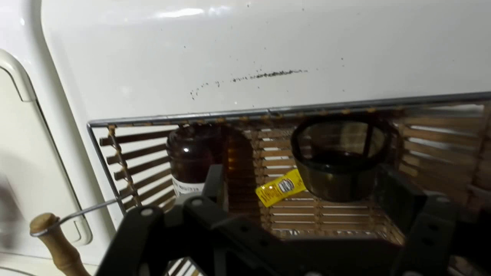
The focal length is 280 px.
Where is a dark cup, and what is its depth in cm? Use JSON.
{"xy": [339, 172], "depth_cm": 25.3}
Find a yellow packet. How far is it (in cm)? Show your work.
Location: (281, 187)
Endpoints: (275, 178), (284, 198)
Size in the image = √((284 - 275)² + (198 - 178)²) = 22 px
True size ≈ 3.2 cm
Depth = focal length × true size / size in the image = 280 × 3.2 / 22 = 40.7 cm
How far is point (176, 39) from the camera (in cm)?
30.2
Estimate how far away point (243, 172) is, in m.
0.389
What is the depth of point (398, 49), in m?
0.268
